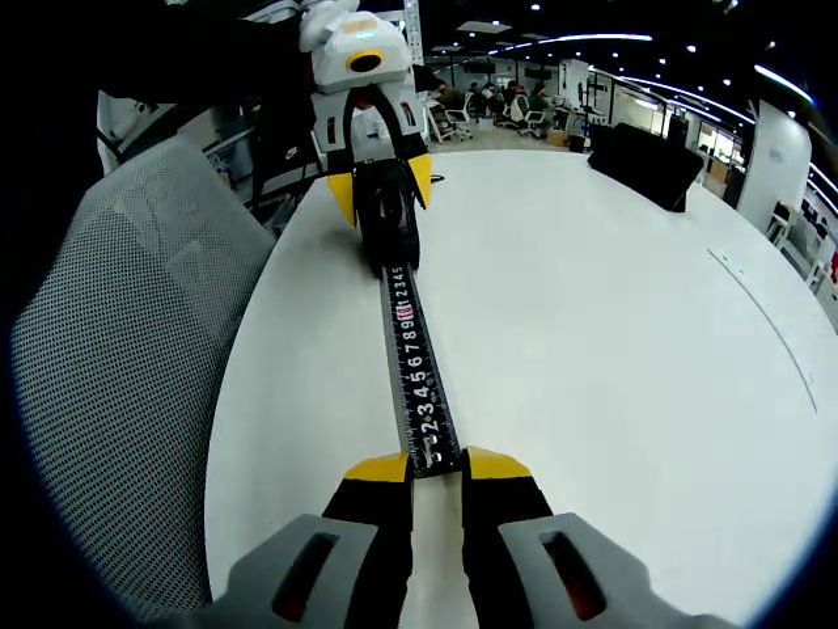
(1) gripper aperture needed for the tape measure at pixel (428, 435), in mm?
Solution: Approximately 25 mm.
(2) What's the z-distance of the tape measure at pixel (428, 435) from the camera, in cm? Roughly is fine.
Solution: Close to 12 cm.
